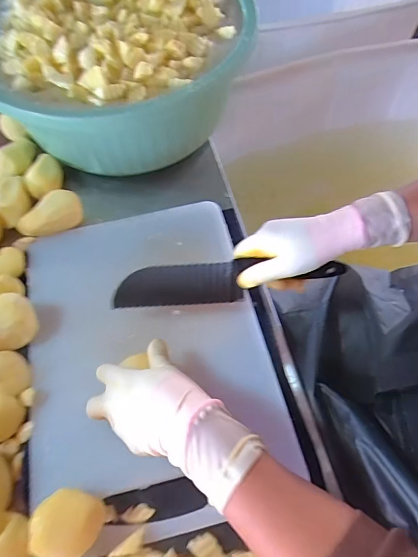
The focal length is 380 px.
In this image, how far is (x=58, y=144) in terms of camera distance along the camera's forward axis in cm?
53.1

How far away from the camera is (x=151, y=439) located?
0.33 meters

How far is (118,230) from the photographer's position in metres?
0.52

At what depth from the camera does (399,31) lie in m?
1.09

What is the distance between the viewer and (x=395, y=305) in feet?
1.51

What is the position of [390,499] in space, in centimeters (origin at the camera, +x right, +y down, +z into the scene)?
(17.9, 21.8, 38.4)

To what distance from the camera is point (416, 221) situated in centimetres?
38.7

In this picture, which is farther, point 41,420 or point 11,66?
point 11,66

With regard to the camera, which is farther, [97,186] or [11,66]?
[97,186]

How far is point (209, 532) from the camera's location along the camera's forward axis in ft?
1.21

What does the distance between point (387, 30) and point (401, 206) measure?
0.95 meters

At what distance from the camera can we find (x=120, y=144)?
49.5 centimetres

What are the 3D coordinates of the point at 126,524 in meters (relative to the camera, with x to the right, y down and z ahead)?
(-0.080, 0.238, 0.372)

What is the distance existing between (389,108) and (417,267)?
733mm

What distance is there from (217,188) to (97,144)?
19.2cm

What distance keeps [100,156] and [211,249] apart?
19.9 centimetres

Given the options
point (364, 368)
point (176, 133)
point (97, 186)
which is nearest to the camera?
point (364, 368)

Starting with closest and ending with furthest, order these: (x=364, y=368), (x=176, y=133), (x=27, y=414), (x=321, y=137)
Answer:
(x=27, y=414)
(x=364, y=368)
(x=176, y=133)
(x=321, y=137)

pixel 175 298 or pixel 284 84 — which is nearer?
pixel 175 298

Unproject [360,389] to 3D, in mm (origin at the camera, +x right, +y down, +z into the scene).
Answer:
(180, 132, 461)

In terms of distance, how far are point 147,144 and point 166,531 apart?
1.464ft

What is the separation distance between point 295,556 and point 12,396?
31.5 cm

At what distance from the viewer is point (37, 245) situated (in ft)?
1.69
